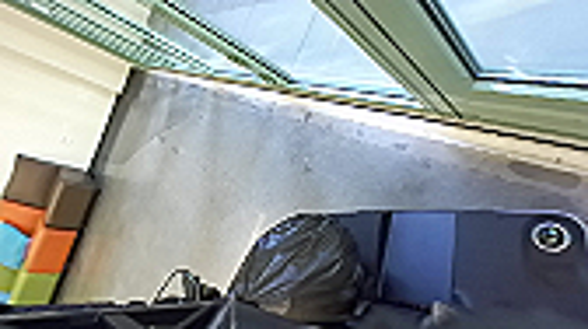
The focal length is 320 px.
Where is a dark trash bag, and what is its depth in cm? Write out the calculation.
Pixel: (299, 278)
Endpoints: (254, 250), (357, 284)
Apparent size = √((357 - 254)² + (284 - 250)²) = 108 px
Real size ≈ 24.5 cm
Depth = focal length · real size / apparent size = 320 · 24.5 / 108 = 72.6 cm
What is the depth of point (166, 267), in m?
2.033
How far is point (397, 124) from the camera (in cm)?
117.1
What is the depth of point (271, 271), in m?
0.677
